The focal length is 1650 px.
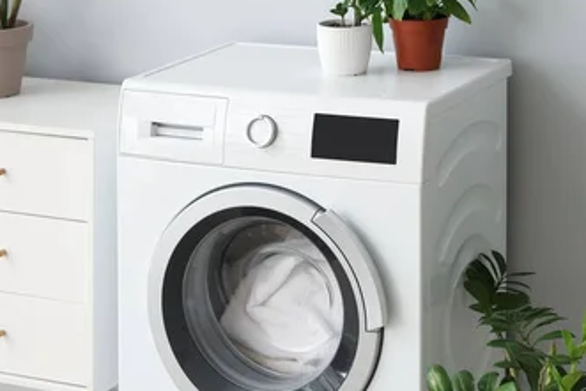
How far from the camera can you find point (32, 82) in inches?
138

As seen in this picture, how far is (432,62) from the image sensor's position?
9.78ft

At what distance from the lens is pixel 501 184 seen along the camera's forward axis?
3093mm

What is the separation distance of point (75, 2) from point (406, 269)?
44.4 inches

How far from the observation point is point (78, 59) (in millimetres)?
3529

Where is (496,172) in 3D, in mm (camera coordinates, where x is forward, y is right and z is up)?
(3058, 375, 42)

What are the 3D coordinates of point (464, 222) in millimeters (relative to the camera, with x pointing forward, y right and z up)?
(2916, 302, -47)

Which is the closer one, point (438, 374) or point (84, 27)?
point (438, 374)

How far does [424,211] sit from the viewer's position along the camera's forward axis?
273cm

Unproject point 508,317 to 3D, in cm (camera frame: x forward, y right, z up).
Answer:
(279, 36, -21)

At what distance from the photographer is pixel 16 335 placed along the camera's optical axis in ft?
10.5

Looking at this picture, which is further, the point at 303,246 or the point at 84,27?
the point at 84,27

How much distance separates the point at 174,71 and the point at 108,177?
251 millimetres

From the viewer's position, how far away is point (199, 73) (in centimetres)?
299

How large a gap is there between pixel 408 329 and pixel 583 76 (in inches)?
25.1

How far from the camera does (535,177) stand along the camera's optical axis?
3142 mm

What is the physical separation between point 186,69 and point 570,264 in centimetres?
81

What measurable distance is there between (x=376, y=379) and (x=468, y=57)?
0.68m

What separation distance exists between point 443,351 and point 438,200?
271 millimetres

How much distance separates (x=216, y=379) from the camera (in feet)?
9.69
